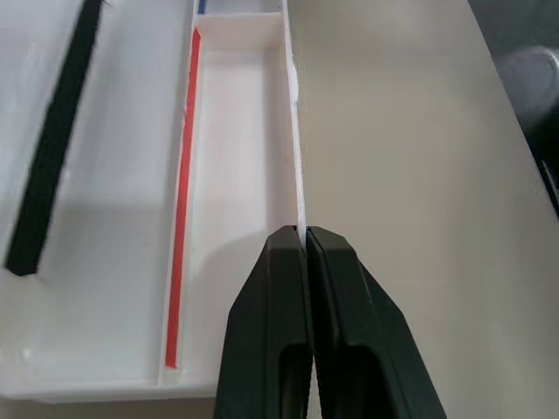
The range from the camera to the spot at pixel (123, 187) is 12.1 cm.
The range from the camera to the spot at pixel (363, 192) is 12.5 cm.
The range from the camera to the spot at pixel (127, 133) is 12.9 cm.
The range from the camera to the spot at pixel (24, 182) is 10.9 cm.
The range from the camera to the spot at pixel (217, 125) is 13.9 cm.
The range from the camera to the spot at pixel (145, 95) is 13.6 cm.
